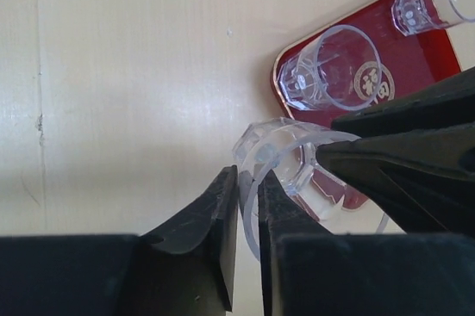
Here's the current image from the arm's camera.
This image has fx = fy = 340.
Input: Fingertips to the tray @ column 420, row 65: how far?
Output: 325 mm
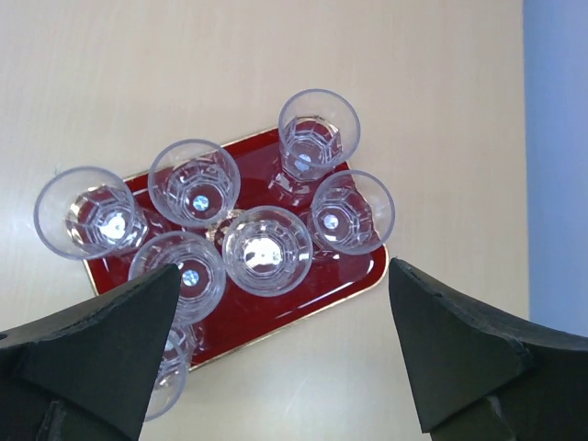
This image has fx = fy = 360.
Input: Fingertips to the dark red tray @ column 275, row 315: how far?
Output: 180 mm
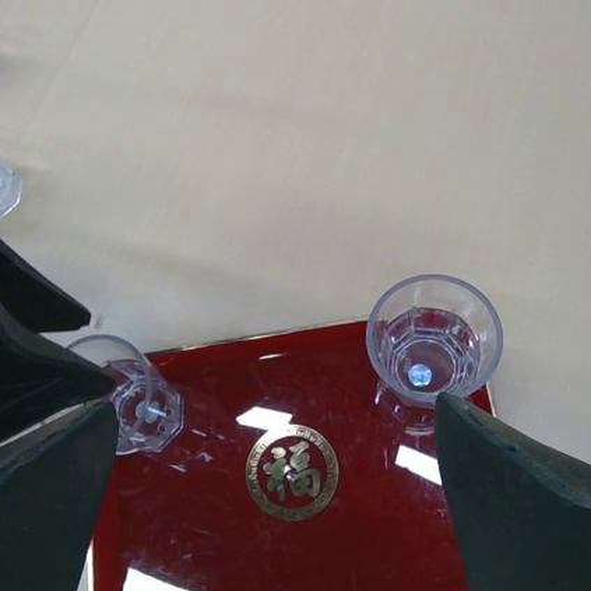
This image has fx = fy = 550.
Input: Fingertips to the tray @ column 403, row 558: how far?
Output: 195 mm
